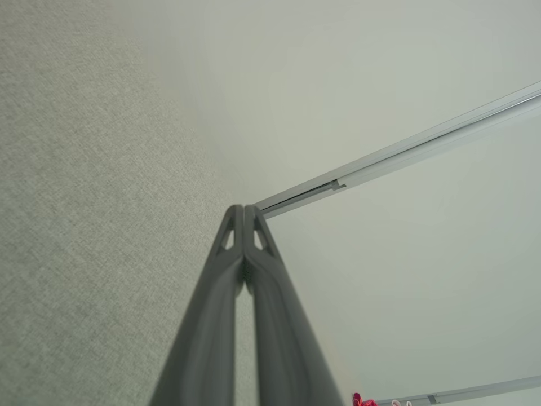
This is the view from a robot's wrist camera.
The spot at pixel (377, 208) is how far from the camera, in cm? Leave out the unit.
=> 68.7
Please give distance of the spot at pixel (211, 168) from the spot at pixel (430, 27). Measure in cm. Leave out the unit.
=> 50.0
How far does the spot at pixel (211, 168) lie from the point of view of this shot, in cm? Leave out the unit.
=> 35.8
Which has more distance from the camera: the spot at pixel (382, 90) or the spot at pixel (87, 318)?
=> spot at pixel (382, 90)
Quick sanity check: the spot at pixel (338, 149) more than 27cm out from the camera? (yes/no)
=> Yes.
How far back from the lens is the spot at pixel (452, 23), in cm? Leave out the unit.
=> 50.6
